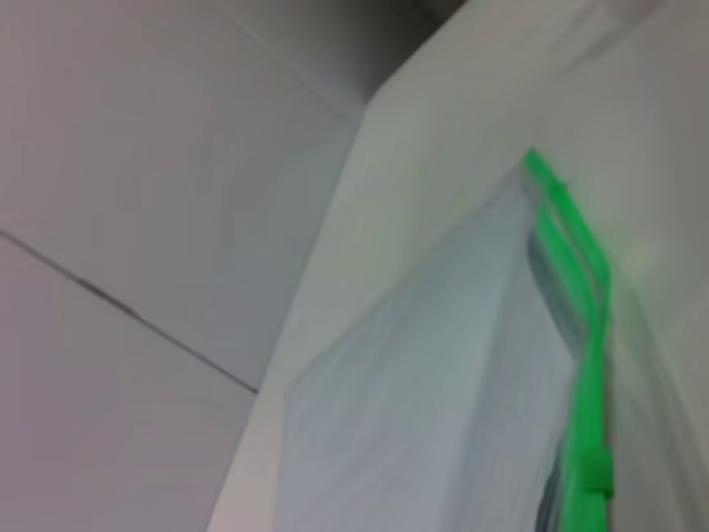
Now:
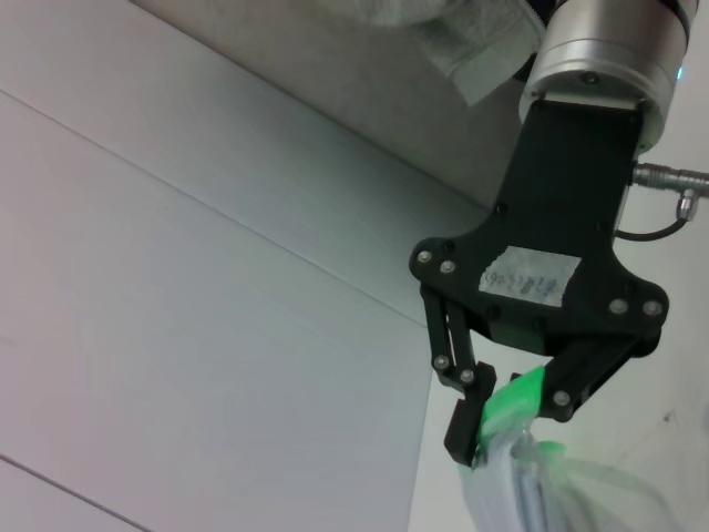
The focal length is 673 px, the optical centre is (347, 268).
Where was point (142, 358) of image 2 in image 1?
[36, 82]
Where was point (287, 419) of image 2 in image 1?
[190, 178]
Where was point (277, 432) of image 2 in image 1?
[178, 188]
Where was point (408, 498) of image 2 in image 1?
[300, 272]
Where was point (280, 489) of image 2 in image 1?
[175, 241]
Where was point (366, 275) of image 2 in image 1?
[292, 53]
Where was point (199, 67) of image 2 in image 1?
out of view
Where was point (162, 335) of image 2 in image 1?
[60, 63]
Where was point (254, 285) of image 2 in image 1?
[169, 34]
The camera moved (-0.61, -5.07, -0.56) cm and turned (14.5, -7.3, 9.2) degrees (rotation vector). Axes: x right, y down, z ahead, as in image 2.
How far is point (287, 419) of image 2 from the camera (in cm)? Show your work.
Same point in image 1: (190, 178)
Lens distortion: small
With the camera's turn undone = (190, 178) rotated by (-14.5, 7.3, -9.2) degrees = (280, 368)
Parallax in y = 368 - 419 = -51 px
Pixels from centre = 368 - 268 = 100 px
Depth = (focal length × move down - pixels from centre × move ahead) / parallax = (673 × (-5.07) - 100 × (-0.56)) / (-51) = (-3412.11 - (-56)) / (-51) = -3356.11 / (-51) = 65.8 cm
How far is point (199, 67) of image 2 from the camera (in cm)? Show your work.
Same point in image 1: out of view, so can't triangulate
Depth ≈ 97.2 cm
